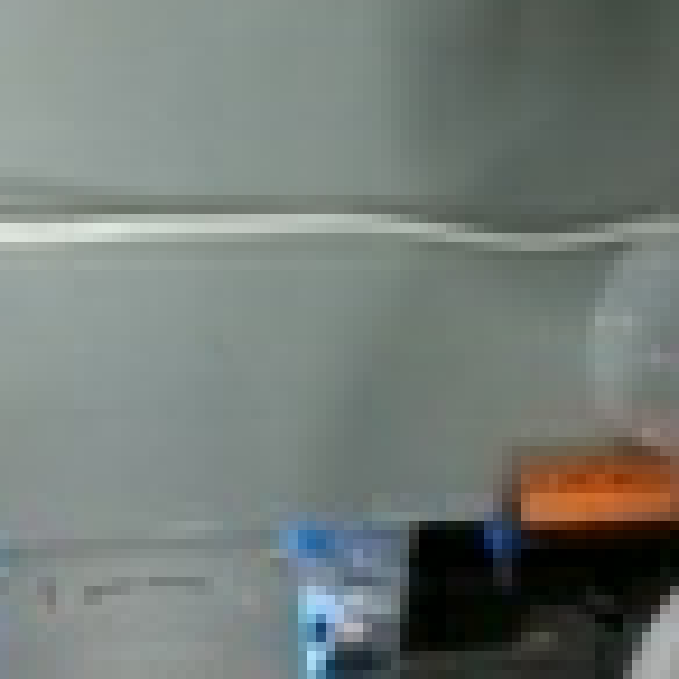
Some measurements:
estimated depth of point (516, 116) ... 412 millimeters
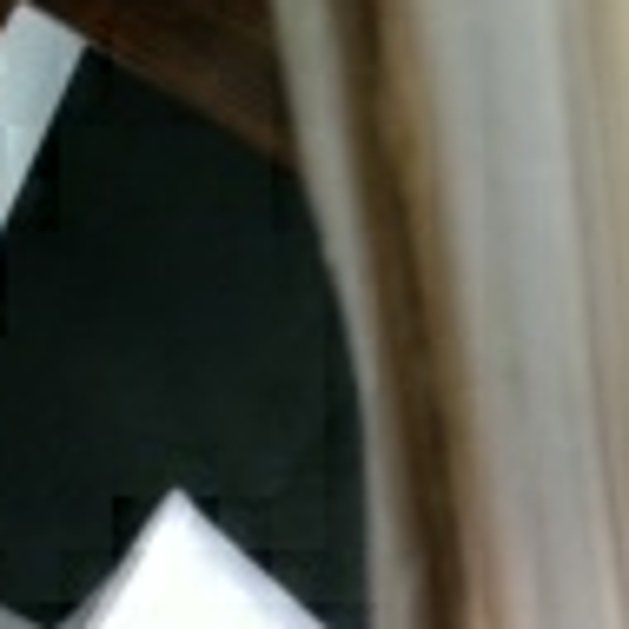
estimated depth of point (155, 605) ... 251 millimeters
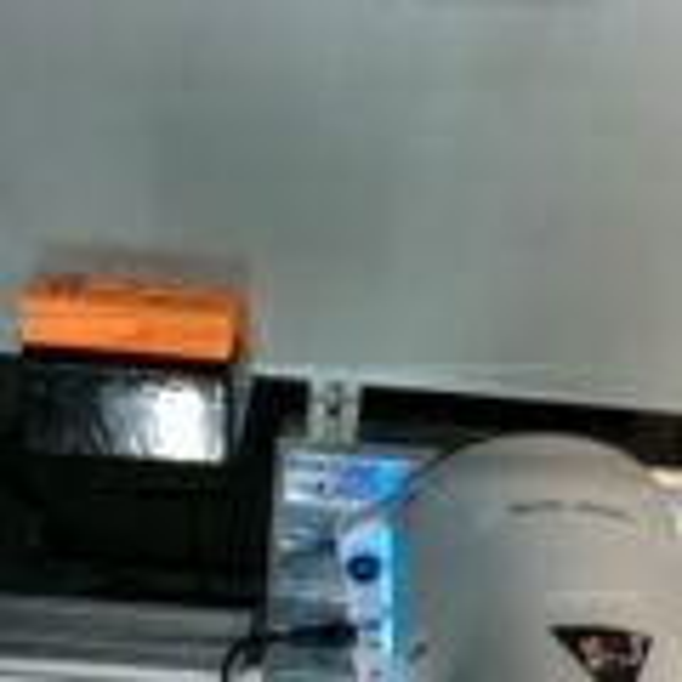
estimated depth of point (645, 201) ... 228 millimeters
